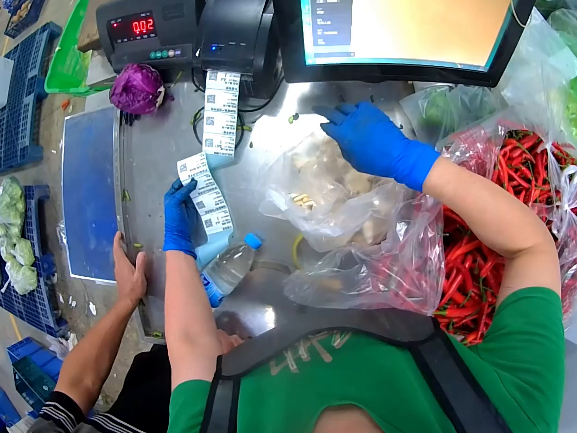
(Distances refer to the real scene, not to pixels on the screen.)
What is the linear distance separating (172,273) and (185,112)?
1.070 feet

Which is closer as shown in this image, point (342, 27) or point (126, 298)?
point (342, 27)

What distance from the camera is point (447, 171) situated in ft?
0.971

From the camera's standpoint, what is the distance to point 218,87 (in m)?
0.449

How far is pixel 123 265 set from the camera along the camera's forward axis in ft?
1.759

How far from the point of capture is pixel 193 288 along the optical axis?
0.442m

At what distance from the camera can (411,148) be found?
0.317m

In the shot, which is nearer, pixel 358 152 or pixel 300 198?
pixel 358 152

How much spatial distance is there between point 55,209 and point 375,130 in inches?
79.98

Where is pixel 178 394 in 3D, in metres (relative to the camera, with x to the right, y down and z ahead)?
(-0.137, 0.221, 0.284)

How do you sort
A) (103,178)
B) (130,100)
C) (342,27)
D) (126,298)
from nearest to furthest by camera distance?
(342,27) → (130,100) → (126,298) → (103,178)

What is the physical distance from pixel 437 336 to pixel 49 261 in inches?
85.10

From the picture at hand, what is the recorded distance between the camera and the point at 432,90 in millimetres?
431

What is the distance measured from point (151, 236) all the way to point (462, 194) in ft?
1.918

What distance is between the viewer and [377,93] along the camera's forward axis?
512 mm

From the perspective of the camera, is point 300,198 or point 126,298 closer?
point 300,198

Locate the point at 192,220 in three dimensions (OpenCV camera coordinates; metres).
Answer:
(-0.187, 0.010, 0.536)

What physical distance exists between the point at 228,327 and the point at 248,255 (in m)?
0.191

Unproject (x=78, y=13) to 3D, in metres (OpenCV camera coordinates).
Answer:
(-1.286, -1.184, 1.019)

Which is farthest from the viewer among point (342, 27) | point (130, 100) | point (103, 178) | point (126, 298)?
point (103, 178)

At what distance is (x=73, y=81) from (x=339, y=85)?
1568 millimetres

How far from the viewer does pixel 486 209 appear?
10.69 inches

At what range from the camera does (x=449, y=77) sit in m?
0.421
